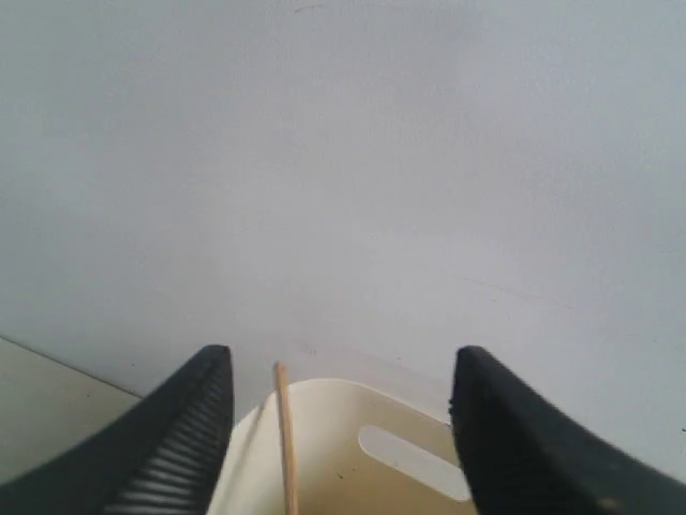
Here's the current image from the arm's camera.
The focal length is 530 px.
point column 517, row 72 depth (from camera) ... 10.7 in.
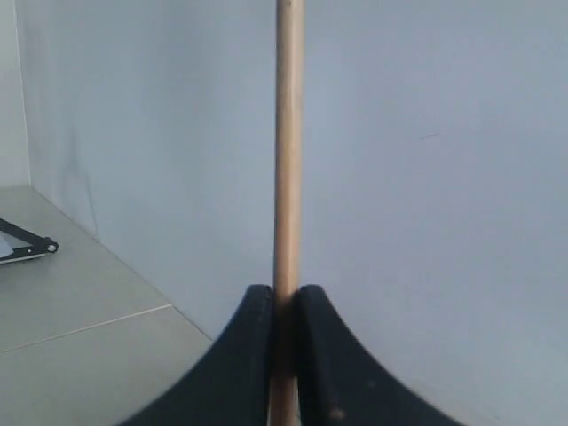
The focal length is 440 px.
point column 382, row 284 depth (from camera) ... 16.7 in.
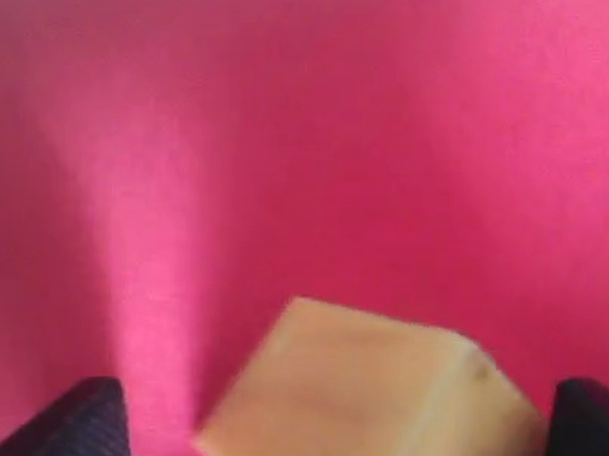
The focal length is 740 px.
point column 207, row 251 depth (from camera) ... 5.4 in.
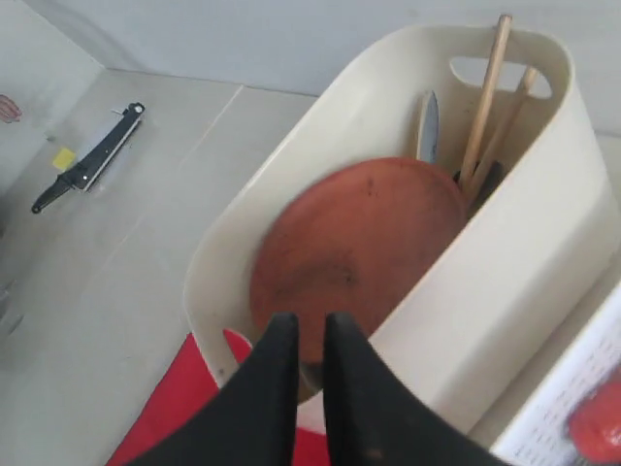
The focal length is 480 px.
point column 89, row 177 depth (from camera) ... 44.7 in.
